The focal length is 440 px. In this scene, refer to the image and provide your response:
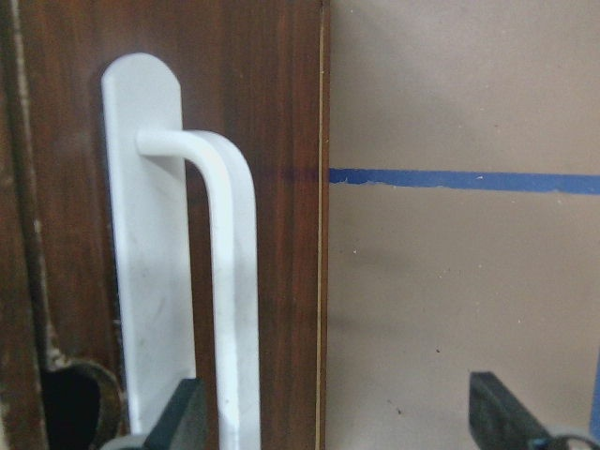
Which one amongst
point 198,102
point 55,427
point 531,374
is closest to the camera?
point 55,427

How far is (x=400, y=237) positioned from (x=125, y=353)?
0.179m

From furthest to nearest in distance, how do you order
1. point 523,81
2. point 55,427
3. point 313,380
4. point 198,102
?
point 313,380, point 523,81, point 198,102, point 55,427

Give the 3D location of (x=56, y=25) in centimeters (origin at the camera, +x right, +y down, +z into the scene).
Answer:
(-5.9, -4.8, 10.4)

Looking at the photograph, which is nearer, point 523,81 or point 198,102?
point 198,102

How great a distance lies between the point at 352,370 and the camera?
11.55 inches

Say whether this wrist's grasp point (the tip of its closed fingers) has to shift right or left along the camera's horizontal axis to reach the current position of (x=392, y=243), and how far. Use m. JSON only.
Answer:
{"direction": "right", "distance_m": 0.044}

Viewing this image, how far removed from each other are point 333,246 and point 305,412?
0.107 m

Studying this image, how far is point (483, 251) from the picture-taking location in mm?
245

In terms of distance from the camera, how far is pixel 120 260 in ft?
0.406

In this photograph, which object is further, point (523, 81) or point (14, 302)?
point (523, 81)

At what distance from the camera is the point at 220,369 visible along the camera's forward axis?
125mm

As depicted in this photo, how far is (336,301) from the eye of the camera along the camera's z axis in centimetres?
29.0

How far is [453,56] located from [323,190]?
0.104m

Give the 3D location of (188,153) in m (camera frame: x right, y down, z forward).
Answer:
(-0.030, -0.020, 0.118)

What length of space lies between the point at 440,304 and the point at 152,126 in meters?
0.199

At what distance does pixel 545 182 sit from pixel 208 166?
187 millimetres

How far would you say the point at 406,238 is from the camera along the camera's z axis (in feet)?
0.862

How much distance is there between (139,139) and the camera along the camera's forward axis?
0.122 meters

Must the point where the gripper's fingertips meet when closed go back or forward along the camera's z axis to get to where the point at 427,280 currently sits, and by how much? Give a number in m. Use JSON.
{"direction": "forward", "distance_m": 0.101}

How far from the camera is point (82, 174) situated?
0.113 metres

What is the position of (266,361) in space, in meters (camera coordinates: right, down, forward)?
(-0.018, 0.069, 0.223)

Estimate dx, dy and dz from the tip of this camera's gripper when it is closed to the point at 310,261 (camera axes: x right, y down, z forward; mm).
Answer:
(-6, -37, 103)

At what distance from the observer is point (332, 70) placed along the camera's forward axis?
26.7 cm

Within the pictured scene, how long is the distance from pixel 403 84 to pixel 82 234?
19.6cm

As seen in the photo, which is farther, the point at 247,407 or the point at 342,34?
the point at 342,34

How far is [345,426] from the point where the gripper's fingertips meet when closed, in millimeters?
164
